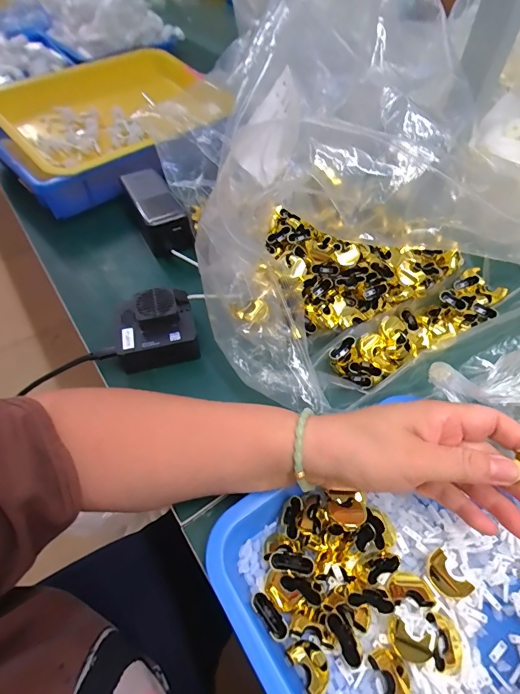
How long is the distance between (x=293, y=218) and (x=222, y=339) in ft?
0.593

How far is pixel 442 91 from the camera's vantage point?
13.45 inches

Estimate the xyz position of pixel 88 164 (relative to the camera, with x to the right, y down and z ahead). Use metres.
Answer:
(-0.233, -0.248, 0.513)

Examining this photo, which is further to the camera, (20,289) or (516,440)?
(20,289)

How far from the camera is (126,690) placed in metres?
0.244

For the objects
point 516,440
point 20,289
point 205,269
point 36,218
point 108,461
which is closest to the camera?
point 516,440

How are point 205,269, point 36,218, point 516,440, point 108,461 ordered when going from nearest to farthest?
point 516,440 → point 108,461 → point 205,269 → point 36,218

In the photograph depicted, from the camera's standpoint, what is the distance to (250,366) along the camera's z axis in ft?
1.126

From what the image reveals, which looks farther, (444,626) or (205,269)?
(205,269)

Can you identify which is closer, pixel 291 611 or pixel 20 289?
pixel 291 611

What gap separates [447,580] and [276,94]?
0.417 m

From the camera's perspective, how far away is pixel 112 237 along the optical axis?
52.8cm

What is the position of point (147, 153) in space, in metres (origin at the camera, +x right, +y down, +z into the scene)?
(-0.158, -0.272, 0.531)

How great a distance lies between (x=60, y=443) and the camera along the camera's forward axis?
26.7 cm

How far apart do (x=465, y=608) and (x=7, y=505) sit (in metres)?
0.299

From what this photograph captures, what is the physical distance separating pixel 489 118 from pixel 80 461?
1.919 ft

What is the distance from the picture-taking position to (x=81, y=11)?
90.4 centimetres

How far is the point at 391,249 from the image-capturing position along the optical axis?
0.419m

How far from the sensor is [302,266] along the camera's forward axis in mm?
391

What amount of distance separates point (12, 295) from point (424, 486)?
1.549m

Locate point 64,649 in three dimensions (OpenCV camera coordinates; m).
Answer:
(-0.120, 0.185, 0.231)

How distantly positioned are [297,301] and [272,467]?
0.188 meters

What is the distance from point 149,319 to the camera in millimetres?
370
